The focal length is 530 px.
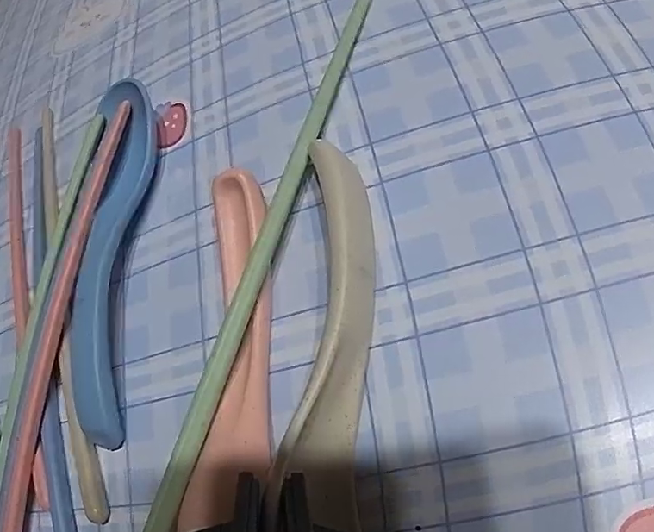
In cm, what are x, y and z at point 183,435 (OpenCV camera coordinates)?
(-4.1, 4.8, 14.2)

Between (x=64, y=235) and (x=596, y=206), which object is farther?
(x=64, y=235)

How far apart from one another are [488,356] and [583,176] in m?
0.060

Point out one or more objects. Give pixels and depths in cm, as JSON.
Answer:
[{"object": "green chopstick", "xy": [251, 290], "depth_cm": 15.5}, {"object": "beige spoon", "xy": [346, 259], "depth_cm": 14.8}]

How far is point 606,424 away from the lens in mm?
115

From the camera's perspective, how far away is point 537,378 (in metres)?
0.126

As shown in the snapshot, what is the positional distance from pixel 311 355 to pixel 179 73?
15.1 cm

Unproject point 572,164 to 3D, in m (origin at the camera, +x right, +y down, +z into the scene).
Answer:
(0.072, -0.032, 0.143)

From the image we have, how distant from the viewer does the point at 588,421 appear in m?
0.117

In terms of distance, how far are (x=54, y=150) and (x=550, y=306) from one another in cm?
24.2

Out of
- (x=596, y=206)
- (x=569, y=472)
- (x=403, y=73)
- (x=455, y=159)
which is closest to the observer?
(x=569, y=472)

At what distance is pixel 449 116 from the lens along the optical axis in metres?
0.164

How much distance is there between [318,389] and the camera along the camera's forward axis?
13.6 cm

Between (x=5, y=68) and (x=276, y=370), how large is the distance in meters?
0.339

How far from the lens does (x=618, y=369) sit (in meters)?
0.118

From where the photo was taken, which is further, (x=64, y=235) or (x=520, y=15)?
(x=64, y=235)

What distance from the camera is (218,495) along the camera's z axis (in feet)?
0.442

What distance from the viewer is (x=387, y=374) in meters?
0.141
